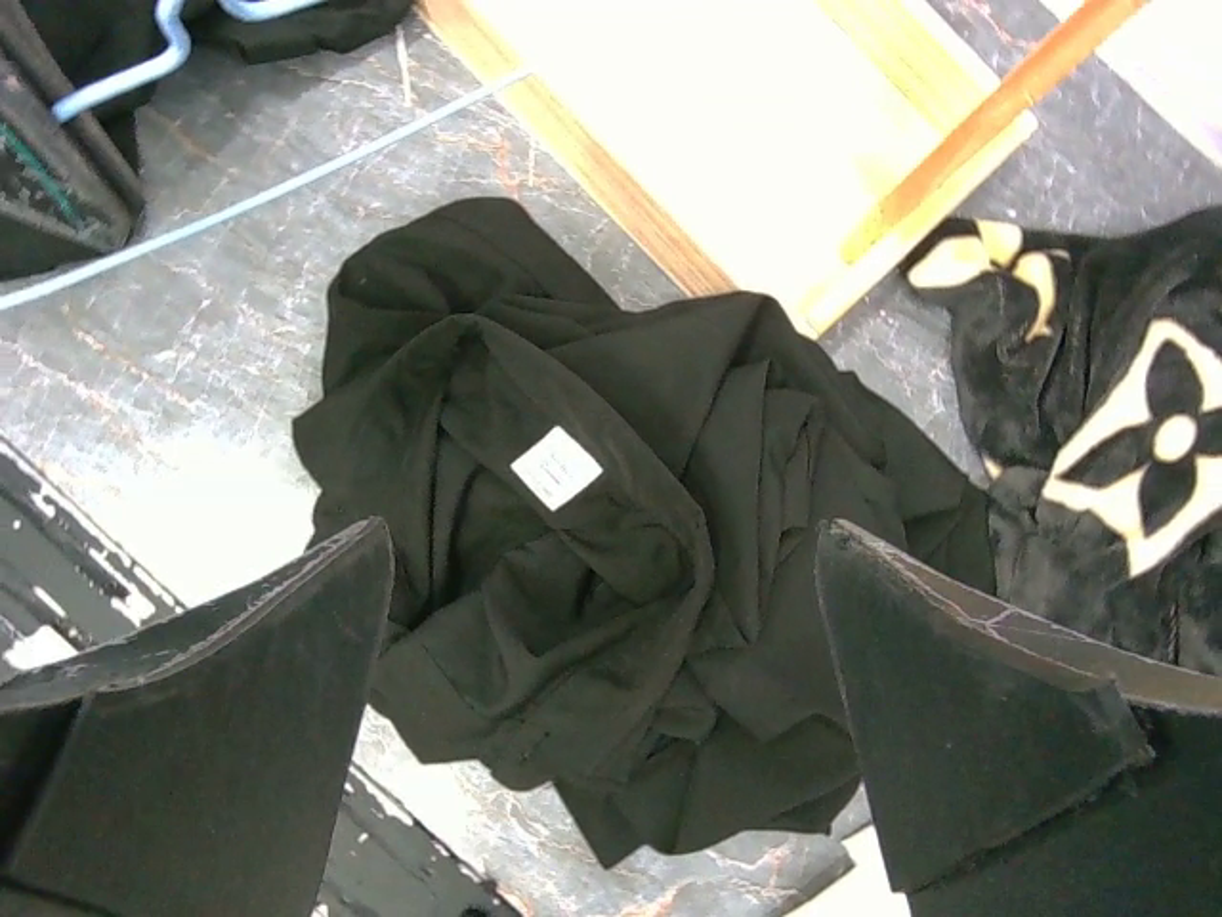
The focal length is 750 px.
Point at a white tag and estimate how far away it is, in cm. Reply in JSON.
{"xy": [558, 469], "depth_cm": 35.7}
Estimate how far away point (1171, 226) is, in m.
0.431
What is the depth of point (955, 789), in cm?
9.1
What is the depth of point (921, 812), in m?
0.101
